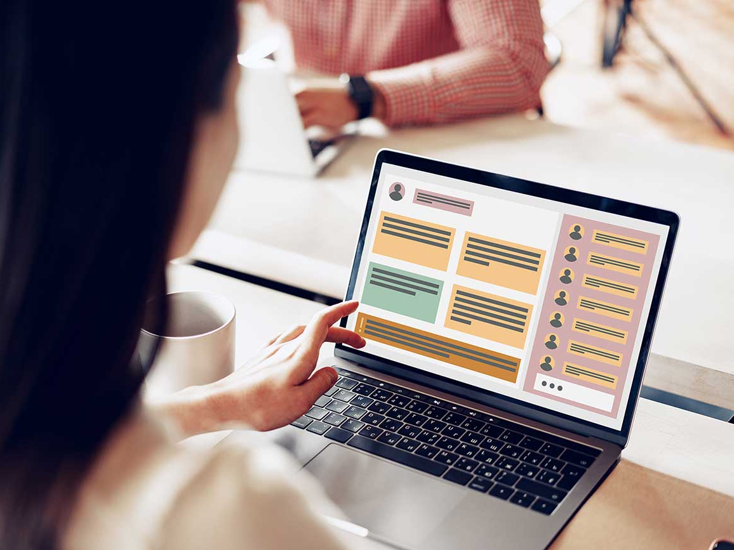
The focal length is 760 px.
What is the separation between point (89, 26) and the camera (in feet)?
1.17

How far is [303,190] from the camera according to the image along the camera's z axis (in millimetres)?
1199

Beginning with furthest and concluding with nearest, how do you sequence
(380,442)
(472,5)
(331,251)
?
1. (472,5)
2. (331,251)
3. (380,442)

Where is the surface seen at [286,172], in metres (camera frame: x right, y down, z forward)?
(-0.13, -0.17, 1.24)

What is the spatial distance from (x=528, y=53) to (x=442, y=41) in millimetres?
271

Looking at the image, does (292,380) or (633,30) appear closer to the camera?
(292,380)

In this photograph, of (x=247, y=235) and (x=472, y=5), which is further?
(x=472, y=5)

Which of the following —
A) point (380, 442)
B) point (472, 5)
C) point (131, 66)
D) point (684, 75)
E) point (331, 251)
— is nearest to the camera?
point (131, 66)

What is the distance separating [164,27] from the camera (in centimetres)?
38

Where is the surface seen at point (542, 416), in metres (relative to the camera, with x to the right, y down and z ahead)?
(0.17, 0.14, 0.75)

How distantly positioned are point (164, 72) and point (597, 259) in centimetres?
49

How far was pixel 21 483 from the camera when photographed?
401mm

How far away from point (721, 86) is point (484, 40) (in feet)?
8.38

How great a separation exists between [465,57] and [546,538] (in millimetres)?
1085

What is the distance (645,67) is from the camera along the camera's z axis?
3.81 meters

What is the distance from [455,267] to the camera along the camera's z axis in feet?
2.62

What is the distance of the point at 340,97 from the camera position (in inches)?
53.7

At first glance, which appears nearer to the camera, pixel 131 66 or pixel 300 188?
pixel 131 66

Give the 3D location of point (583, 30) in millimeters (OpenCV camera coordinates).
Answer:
(1207, -1365, 4269)

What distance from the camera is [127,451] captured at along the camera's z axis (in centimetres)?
43

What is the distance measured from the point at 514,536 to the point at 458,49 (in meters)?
1.36

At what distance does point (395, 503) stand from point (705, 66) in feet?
12.4

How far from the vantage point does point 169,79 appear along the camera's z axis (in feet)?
1.27
